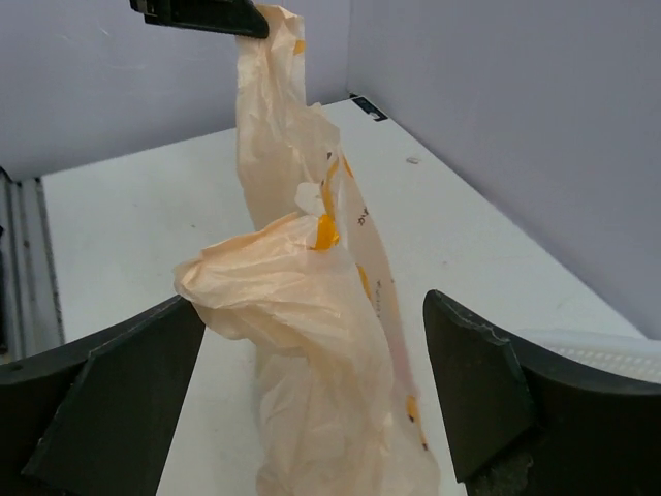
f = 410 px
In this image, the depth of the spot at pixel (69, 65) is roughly 0.680 m.
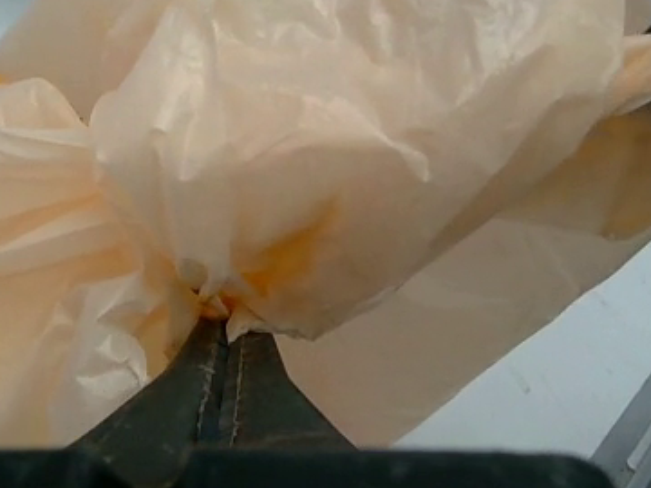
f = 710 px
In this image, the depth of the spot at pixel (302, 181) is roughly 0.111 m.
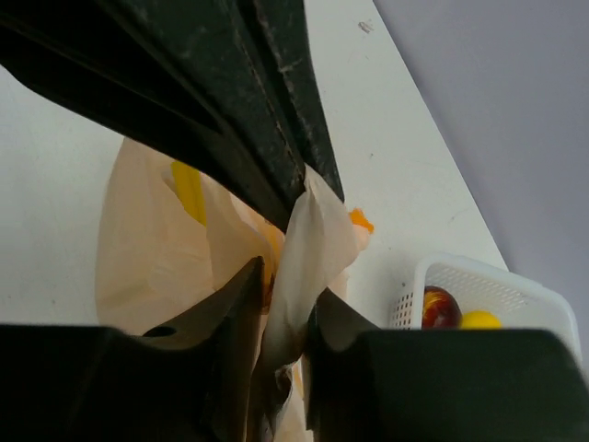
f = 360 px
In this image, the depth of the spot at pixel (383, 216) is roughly 0.546 m.
